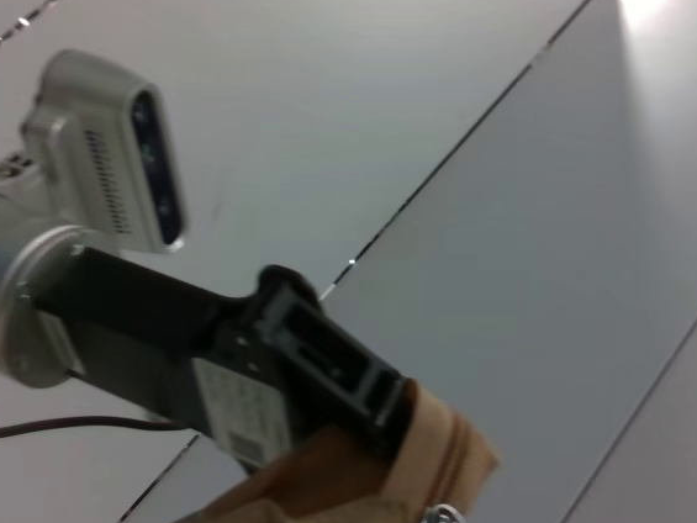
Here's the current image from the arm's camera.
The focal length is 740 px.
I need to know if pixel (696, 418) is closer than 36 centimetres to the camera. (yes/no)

No

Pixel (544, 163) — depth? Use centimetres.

It's roughly 74.8 centimetres from the lens.

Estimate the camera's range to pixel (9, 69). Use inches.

Maybe 26.8 inches.

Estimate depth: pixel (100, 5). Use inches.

That's 28.1 inches.

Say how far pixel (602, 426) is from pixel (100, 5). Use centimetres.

Close to 58.5 centimetres.

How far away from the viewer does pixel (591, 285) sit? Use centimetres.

Close to 67.0 centimetres.

